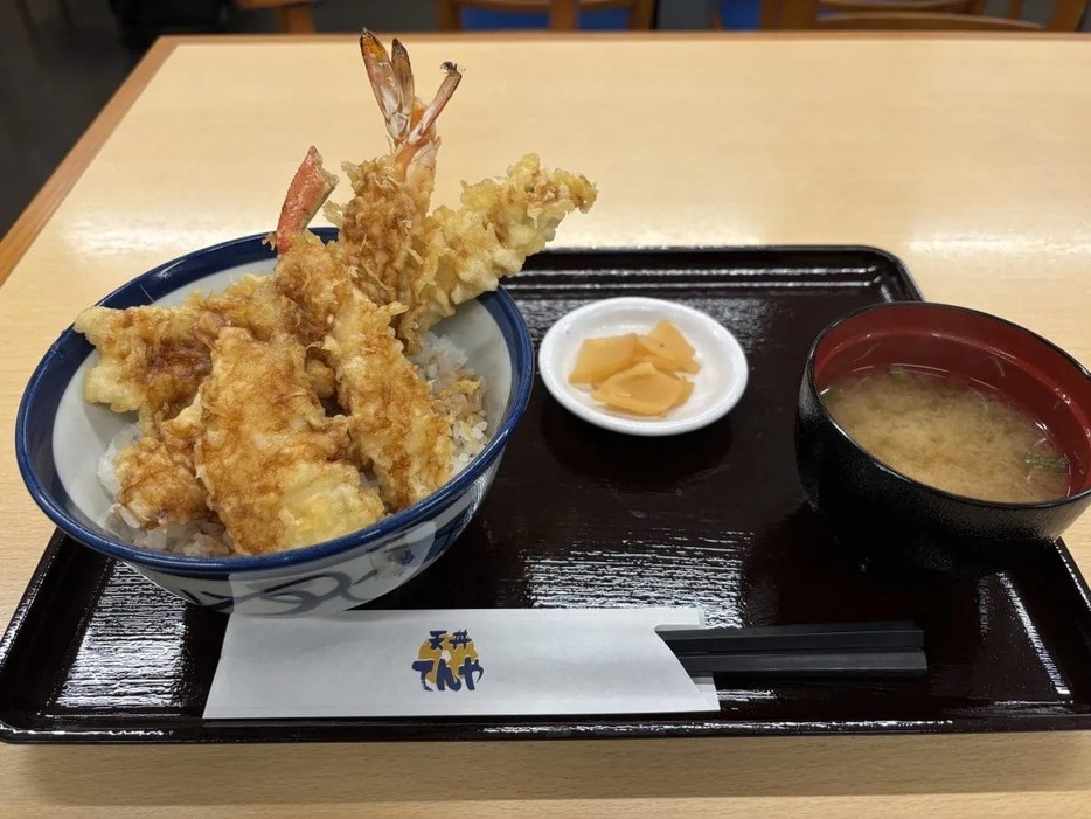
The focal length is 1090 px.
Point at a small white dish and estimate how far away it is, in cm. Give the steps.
Pixel: (641, 320)
Edges: (539, 351), (746, 376)
Size in the image = √((746 − 539)² + (376 − 351)²) = 209 px
Physical size ≈ 8.6 cm
Depth = focal length × physical size ÷ size in the image = 1090 × 8.6 ÷ 209 = 44.9 cm
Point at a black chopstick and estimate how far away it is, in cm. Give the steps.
Pixel: (805, 651)
Edges: (662, 639), (924, 653)
Size in the image = √((924 − 662)² + (653 − 639)²) = 262 px
Physical size ≈ 8.0 cm
Depth = focal length × physical size ÷ size in the image = 1090 × 8.0 ÷ 262 = 33.3 cm
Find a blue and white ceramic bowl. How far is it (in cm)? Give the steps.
Pixel: (292, 573)
Edges: (15, 450), (499, 464)
Size in the image = √((499 − 15)² + (464 − 450)²) = 484 px
Physical size ≈ 14.6 cm
Depth = focal length × physical size ÷ size in the image = 1090 × 14.6 ÷ 484 = 32.9 cm
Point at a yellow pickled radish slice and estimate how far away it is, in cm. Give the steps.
Pixel: (640, 390)
Edges: (591, 393), (685, 388)
Size in the image = √((685 − 591)² + (393 − 388)²) = 94 px
Physical size ≈ 3.7 cm
Depth = focal length × physical size ÷ size in the image = 1090 × 3.7 ÷ 94 = 42.9 cm
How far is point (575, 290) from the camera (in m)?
0.488
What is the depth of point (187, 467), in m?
0.340
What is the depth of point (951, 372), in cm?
38.9
